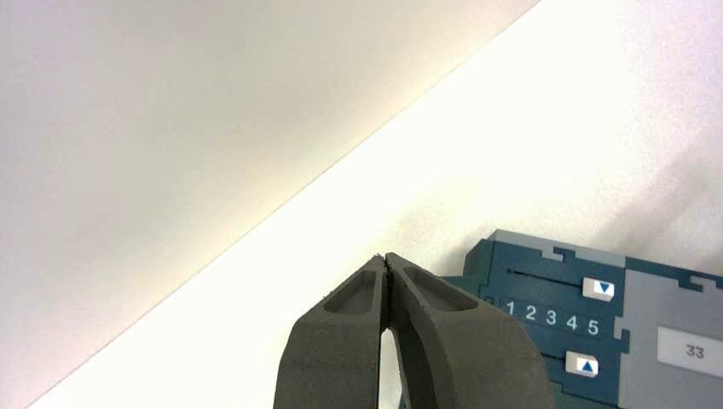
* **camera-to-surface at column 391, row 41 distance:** 337 millimeters.
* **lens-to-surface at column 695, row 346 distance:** 260 millimeters.
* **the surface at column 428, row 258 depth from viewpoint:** 386 millimeters.
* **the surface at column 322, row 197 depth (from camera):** 420 millimeters.
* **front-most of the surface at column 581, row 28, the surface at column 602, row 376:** The surface at column 602, row 376.
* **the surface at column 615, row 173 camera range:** 394 millimeters.
